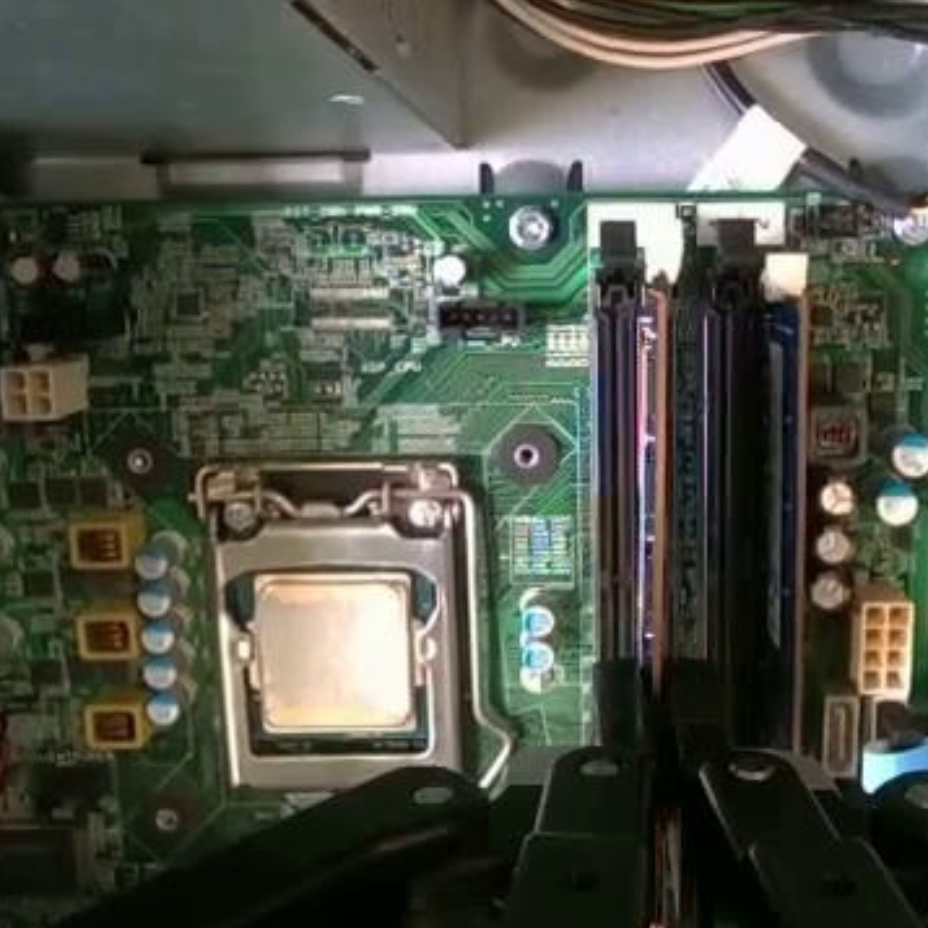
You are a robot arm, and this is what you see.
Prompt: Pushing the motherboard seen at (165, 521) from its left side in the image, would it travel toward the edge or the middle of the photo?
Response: the middle

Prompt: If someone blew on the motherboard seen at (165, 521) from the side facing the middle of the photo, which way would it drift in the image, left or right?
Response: left

